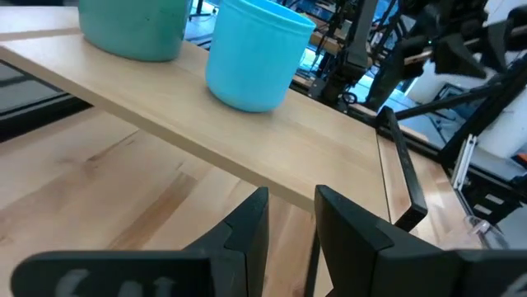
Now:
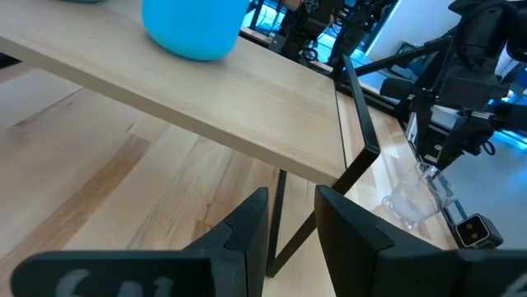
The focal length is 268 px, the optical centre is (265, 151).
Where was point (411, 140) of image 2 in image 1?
[457, 188]
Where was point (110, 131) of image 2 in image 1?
[163, 168]
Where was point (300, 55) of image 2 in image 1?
[340, 98]
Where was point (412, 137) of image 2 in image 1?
[459, 185]
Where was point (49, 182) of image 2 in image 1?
[110, 213]
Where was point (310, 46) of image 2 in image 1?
[350, 90]
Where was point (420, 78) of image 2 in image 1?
[467, 123]
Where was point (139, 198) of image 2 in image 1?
[184, 234]
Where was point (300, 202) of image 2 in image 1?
hidden
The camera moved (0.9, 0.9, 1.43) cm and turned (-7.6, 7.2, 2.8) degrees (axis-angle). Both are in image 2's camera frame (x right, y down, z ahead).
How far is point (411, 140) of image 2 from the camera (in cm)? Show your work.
Match in image 1: (457, 188)
Lens distortion: small
Corrected for the turn = (457, 188) rotated by (7.6, -7.2, -2.8) degrees = (410, 143)
Parallax in y = 143 - 140 = 3 px, too small to triangulate
Depth ~ 71.1 cm
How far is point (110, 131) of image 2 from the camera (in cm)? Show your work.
Match in image 1: (163, 168)
Lens distortion: small
Corrected for the turn = (163, 168) rotated by (7.6, -7.2, -2.8) degrees = (123, 138)
Parallax in x = 123 - 110 = 13 px
Pixels from centre = 123 - 265 = -142 px
Depth = (focal length * move right - pixels from centre * move ahead) / parallax = (268 * 0.9 - (-142) * 1.43) / 13 = (241.2 - (-203.06)) / 13 = 444.26 / 13 = 34.2 cm
